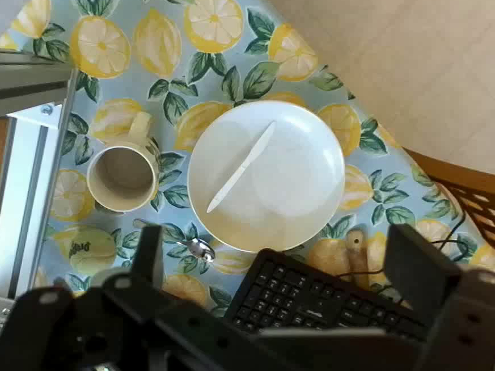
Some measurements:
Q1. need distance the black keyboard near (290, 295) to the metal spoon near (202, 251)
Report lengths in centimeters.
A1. approximately 14.4 centimeters

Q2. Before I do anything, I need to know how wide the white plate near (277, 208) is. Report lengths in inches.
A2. approximately 8.5 inches

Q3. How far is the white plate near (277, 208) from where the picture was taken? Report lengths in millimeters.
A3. approximately 605 millimeters

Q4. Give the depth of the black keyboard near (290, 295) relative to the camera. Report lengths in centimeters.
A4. approximately 60.8 centimeters

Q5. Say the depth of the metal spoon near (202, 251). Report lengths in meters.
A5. approximately 0.614 meters

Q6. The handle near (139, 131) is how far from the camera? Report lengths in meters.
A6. approximately 0.563 meters

